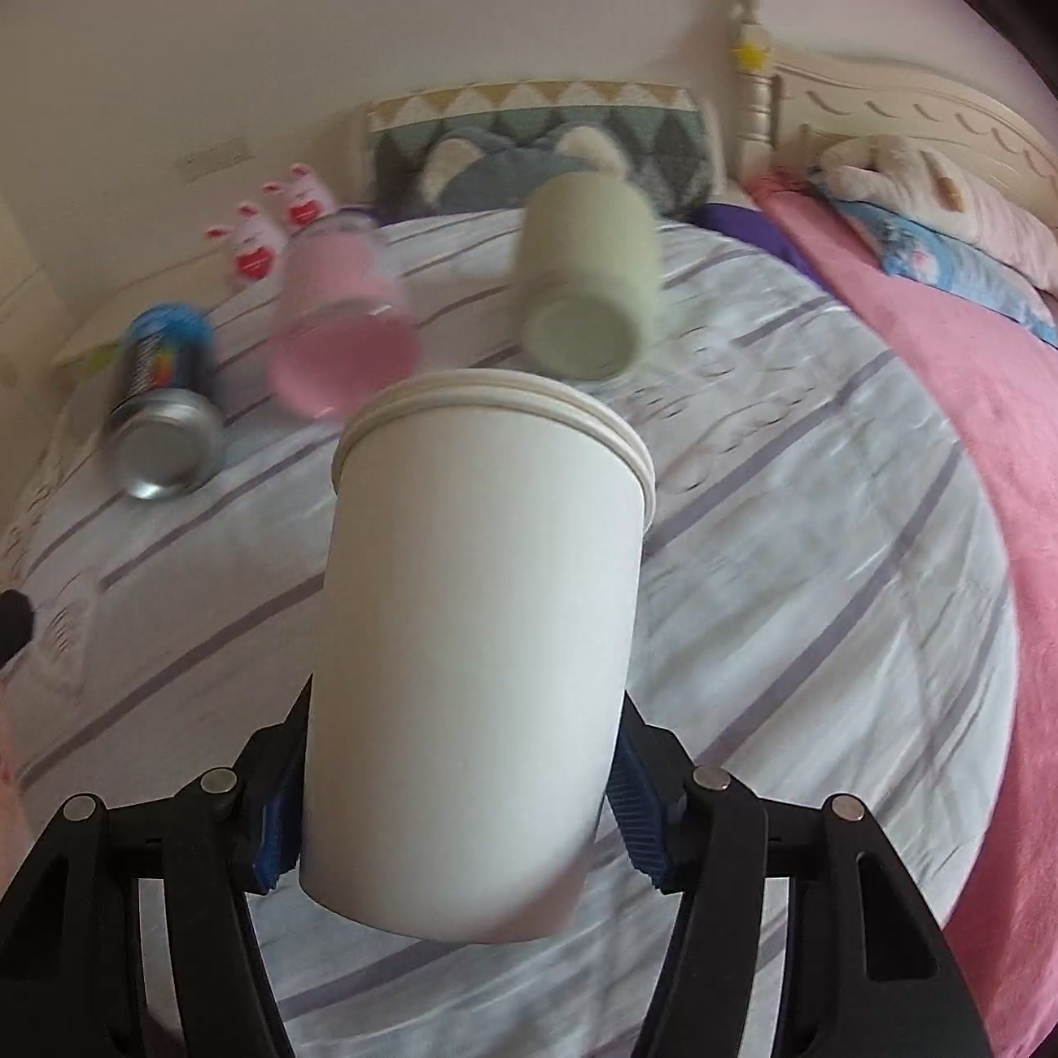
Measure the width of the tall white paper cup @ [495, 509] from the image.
~5.7 cm
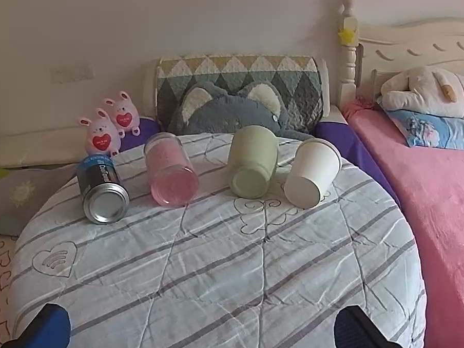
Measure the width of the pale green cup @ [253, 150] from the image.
~7.0 cm
